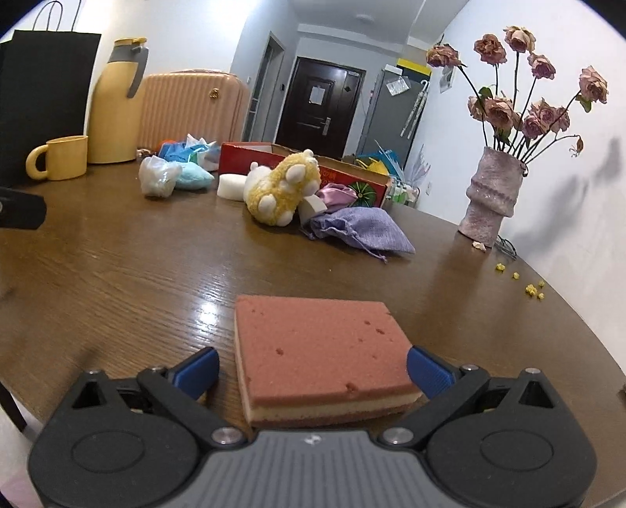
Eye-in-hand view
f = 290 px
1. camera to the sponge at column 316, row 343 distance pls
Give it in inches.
5.4
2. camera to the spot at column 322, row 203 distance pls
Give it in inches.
14.7
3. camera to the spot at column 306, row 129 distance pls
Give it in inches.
174.8
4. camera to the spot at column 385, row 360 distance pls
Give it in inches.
5.5
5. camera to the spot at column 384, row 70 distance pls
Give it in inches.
97.3
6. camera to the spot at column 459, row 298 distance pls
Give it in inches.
12.9
